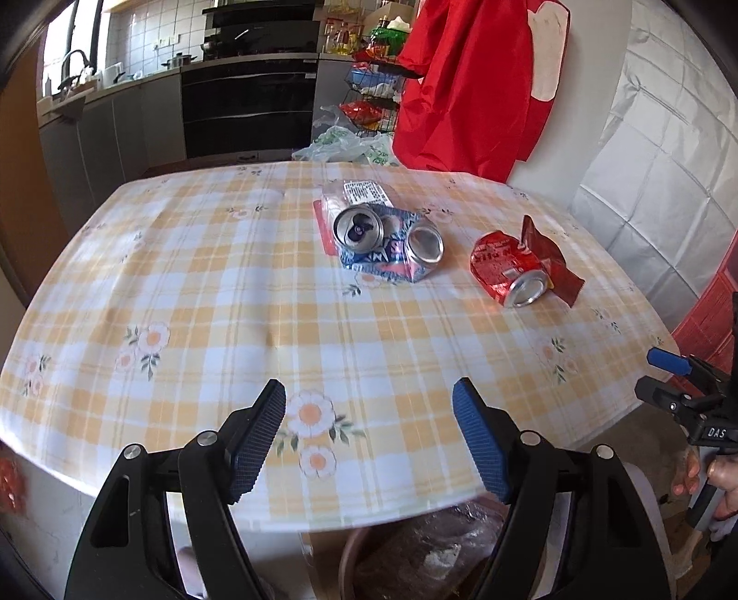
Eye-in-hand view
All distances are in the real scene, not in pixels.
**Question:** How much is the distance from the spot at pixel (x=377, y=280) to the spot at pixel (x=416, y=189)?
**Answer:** About 287 mm.

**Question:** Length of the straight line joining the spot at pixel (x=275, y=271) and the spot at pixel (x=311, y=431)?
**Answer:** About 178 mm.

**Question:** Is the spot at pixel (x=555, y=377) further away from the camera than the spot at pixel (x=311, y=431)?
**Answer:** Yep.

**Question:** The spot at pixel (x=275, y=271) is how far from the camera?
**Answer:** About 300 mm.

